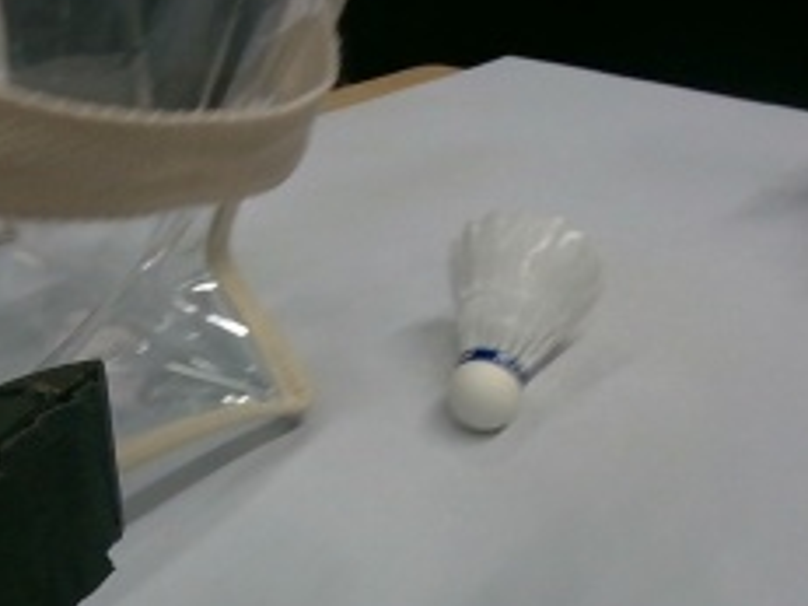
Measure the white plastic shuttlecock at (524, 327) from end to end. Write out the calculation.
Real size ≈ 6.6 cm
Endpoints: (523, 388), (527, 216)
Size in pixels = √((527 − 523)² + (388 − 216)²) = 172 px
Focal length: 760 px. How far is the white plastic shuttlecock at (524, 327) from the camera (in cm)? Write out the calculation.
Depth = focal length × real size ÷ size in pixels = 760 × 6.6 ÷ 172 = 29.2 cm
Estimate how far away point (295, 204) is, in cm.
43.6
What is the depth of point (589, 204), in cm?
44.1
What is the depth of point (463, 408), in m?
0.264
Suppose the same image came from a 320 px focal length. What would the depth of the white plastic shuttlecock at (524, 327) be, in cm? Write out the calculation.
Depth = focal length × real size ÷ size in pixels = 320 × 6.6 ÷ 172 = 12.3 cm
